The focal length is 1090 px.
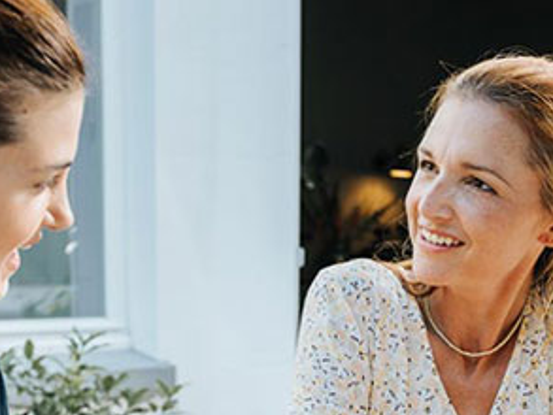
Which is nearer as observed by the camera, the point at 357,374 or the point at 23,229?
the point at 23,229

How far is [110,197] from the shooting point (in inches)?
142

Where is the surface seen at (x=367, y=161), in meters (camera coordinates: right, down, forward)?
(0.60, -0.30, 7.39)

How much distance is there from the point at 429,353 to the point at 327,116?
5.76 m

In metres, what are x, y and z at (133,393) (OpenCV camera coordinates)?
(-0.39, 0.51, 2.94)

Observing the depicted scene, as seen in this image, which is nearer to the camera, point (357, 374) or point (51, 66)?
point (51, 66)

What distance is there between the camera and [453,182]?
5.04ft

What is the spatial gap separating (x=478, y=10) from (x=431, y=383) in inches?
263

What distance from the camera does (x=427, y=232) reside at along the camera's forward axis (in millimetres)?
1541

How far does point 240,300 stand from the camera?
11.8ft

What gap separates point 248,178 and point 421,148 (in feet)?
6.74

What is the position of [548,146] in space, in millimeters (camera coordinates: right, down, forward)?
(376, -83, 1541)

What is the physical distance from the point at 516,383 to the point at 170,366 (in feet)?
6.66

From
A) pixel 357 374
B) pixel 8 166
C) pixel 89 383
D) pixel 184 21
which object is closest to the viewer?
pixel 8 166

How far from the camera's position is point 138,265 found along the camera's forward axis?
3597mm

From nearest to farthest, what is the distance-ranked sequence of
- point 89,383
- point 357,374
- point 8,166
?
point 8,166
point 357,374
point 89,383

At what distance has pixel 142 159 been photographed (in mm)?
3607

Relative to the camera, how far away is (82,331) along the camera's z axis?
3.48 metres

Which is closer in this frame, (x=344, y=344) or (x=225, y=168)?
(x=344, y=344)

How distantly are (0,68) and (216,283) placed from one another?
104 inches

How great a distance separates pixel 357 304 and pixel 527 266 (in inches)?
10.1

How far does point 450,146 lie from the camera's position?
1.55 metres

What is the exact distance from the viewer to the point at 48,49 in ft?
3.20
